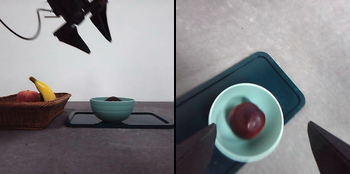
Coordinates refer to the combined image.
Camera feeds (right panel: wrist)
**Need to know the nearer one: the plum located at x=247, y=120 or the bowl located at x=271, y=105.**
The plum

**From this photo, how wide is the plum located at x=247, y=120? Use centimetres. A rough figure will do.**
6 centimetres

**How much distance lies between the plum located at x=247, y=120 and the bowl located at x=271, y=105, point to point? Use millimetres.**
61 millimetres

